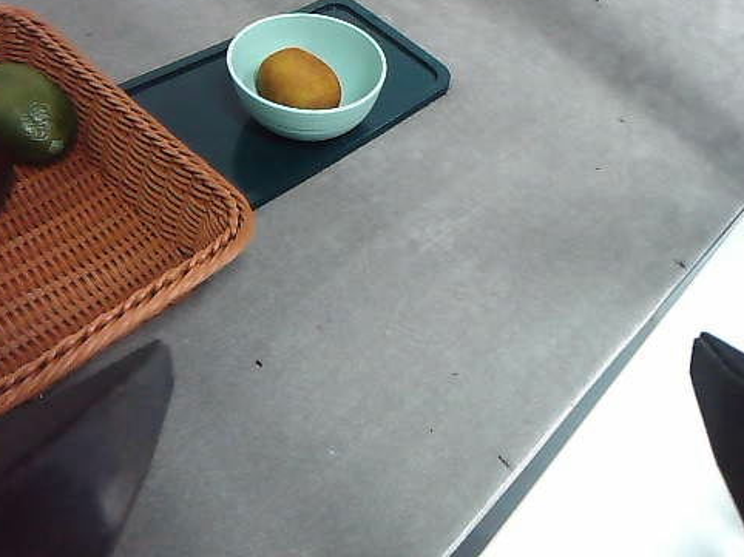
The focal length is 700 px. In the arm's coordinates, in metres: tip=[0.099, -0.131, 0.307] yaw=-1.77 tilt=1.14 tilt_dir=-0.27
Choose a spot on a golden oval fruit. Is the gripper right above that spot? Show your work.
Golden oval fruit: pixel (298, 77)
Going straight down, the gripper lands: below the image
Error right in the image ≈ -0.074 m
Error up in the image ≈ 0.372 m
Image right, in the arm's axes = (cos(yaw), sin(yaw)) = (cos(-1.77), sin(-1.77)) = (-0.198, -0.980)
Image up, in the arm's axes = (-sin(yaw), cos(yaw)) = (0.980, -0.198)
Move = error right · image right + error up · image up = -0.074 · (-0.198, -0.980) + 0.372 · (0.980, -0.198) = (0.379, -0.001) m
New position = tip + move = (0.099, -0.131) + (0.379, -0.001) = (0.478, -0.132) m
Distance to move = √(0.379² + (-0.001)²) = 0.379 m
Lined up (within 0.02 m)? 0.379 ≥ 0.02, so no
